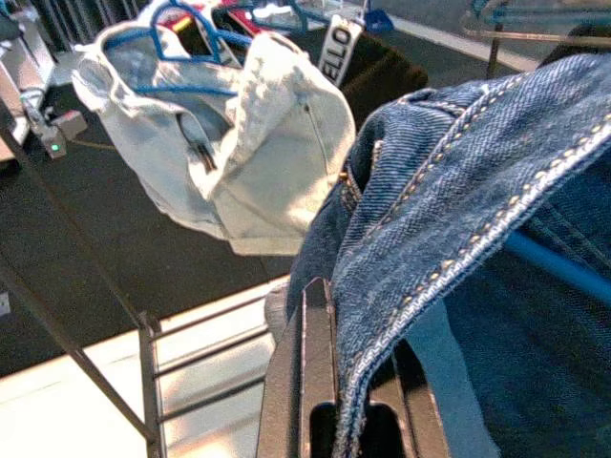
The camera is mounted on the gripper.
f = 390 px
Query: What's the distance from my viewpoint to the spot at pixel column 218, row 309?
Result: 113.2 centimetres.
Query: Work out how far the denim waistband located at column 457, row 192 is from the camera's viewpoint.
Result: 7.6 centimetres.
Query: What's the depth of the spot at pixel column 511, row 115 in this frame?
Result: 7.9 centimetres.
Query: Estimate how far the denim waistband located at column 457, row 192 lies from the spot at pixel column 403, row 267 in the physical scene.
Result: 1.9 centimetres.
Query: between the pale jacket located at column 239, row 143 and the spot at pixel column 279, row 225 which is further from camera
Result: The spot at pixel column 279, row 225.
